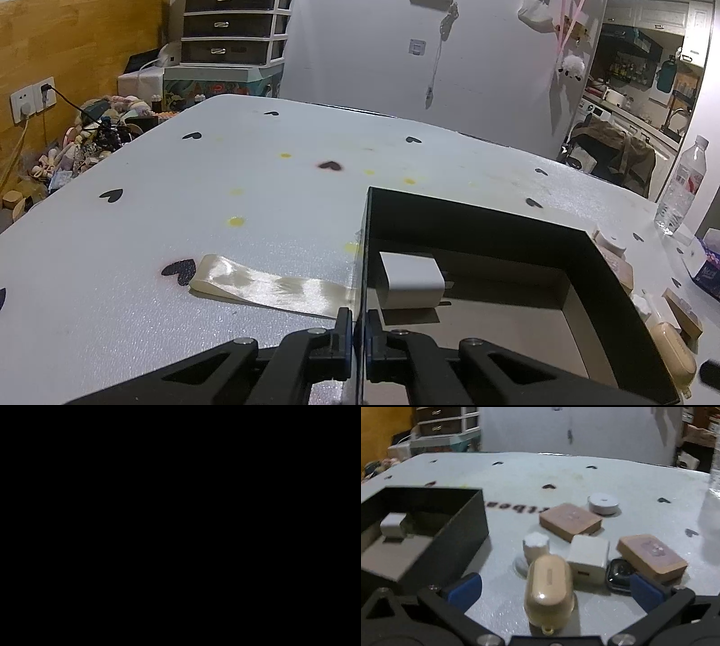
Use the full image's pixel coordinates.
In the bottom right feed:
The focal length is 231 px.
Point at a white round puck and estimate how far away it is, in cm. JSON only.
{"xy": [604, 504], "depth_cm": 36.0}
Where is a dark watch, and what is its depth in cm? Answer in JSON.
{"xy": [618, 573], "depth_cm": 22.9}
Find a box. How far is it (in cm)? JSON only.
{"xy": [460, 526], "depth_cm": 22.8}
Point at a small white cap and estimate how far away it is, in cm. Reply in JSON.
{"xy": [536, 547], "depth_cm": 23.4}
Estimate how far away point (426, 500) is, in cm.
29.7
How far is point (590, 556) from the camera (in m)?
0.231
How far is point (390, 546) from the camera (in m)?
0.268
